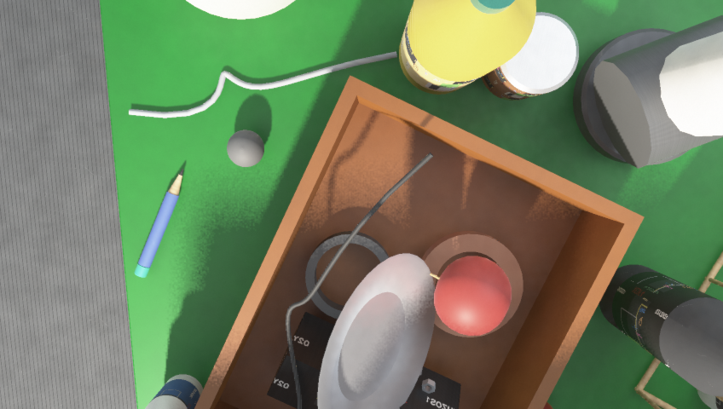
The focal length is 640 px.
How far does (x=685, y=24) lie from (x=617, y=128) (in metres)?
0.169

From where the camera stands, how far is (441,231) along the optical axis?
70.6cm

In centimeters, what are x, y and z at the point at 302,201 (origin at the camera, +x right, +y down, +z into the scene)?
(-5.5, -0.3, 58.7)

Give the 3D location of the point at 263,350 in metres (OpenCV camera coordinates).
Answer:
(-0.111, 0.166, 0.722)

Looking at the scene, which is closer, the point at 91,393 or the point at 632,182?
the point at 632,182

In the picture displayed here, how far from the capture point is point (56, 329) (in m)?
1.534

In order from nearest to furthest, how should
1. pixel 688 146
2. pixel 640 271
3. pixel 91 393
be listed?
pixel 688 146, pixel 640 271, pixel 91 393

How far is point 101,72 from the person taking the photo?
4.825ft

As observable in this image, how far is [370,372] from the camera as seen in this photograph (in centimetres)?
59.4

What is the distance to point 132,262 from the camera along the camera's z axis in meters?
0.717

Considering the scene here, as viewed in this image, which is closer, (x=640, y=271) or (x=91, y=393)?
(x=640, y=271)

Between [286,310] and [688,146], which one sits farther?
[286,310]

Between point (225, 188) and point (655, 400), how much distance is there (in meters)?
0.539

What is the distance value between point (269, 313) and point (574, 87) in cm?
41.9

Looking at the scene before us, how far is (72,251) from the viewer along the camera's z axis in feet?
4.969

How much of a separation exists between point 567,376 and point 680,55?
37.7 centimetres

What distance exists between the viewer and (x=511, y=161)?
0.581 meters

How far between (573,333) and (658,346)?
2.87 inches

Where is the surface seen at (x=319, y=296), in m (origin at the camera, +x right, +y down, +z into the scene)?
(-0.046, 0.101, 0.691)

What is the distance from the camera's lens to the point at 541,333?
653 mm

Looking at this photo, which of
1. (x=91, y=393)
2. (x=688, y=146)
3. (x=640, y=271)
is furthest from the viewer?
(x=91, y=393)

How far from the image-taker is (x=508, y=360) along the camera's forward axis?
708mm

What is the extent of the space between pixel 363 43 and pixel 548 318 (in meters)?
0.351
